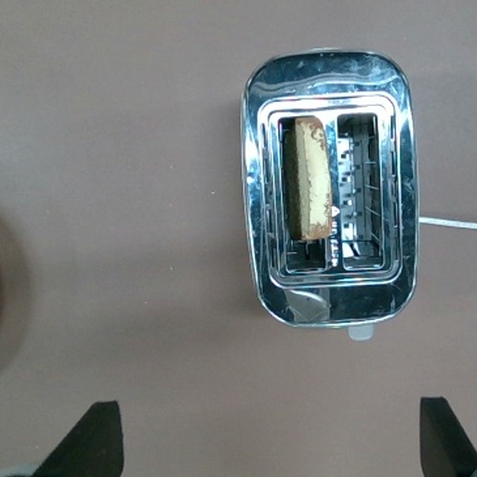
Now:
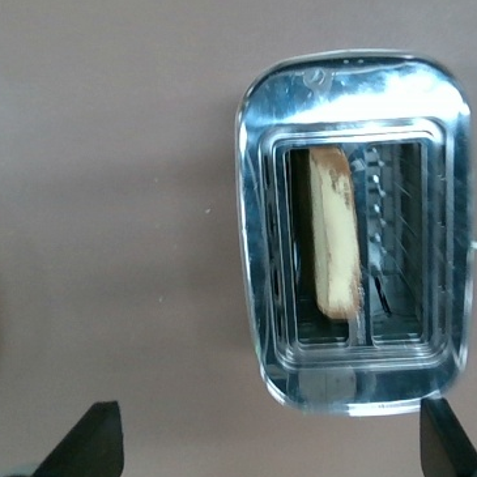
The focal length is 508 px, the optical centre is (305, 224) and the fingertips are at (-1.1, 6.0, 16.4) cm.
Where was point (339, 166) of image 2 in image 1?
[316, 125]
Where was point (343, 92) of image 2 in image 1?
[319, 76]
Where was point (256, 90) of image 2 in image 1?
[257, 75]
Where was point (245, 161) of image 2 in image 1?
[248, 126]
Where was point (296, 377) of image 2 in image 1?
[284, 295]
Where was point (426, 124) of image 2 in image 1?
[380, 100]
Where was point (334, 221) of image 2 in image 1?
[313, 158]
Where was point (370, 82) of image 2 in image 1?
[339, 69]
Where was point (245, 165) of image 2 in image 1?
[248, 129]
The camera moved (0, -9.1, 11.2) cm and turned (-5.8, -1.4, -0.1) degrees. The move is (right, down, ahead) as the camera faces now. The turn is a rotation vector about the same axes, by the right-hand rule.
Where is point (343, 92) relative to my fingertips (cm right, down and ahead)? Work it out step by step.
In image 1: (319, 76)
Lens distortion: small
Without the rotation = (319, 76) rotated by (5.8, 1.4, 0.1) degrees = (332, 18)
Shift in y = 18 - 92 = -74 px
Pixels from centre = 18 - 224 = -206 px
Depth = (focal length × move down - pixels from centre × move ahead) / shift = (508 × (-9.1) - (-206) × 11.2) / (-74) = (-4622.8 - (-2307.2)) / (-74) = -2315.6 / (-74) = 31.3 cm
Right of the camera = (x - centre x) × depth / focal length = (343 - 305) × 31.3 / 508 = 2.3 cm
Down from the camera = (y - centre y) × depth / focal length = (92 - 224) × 31.3 / 508 = -8.1 cm
From the fingertips = (right, down, depth) - fingertips = (2.3, -8.1, 31.3) - (-1.1, 6.0, 16.4) = (3.4, -14.1, 14.9) cm
Would the fingertips close on that exact spot? no
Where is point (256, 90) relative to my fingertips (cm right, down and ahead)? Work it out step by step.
In image 1: (257, 75)
Lens distortion: small
Without the rotation = (257, 75) rotated by (5.8, 1.4, 0.1) degrees = (268, 18)
Shift in y = 18 - 90 = -72 px
Pixels from centre = 18 - 224 = -206 px
Depth = (focal length × move down - pixels from centre × move ahead) / shift = (508 × (-9.1) - (-206) × 11.2) / (-72) = (-4622.8 - (-2307.2)) / (-72) = -2315.6 / (-72) = 32.2 cm
Right of the camera = (x - centre x) × depth / focal length = (256 - 305) × 32.2 / 508 = -3.1 cm
Down from the camera = (y - centre y) × depth / focal length = (90 - 224) × 32.2 / 508 = -8.5 cm
From the fingertips = (right, down, depth) - fingertips = (-3.1, -8.5, 32.2) - (-1.1, 6.0, 16.4) = (-2.0, -14.5, 15.8) cm
Would the fingertips close on that exact spot? no
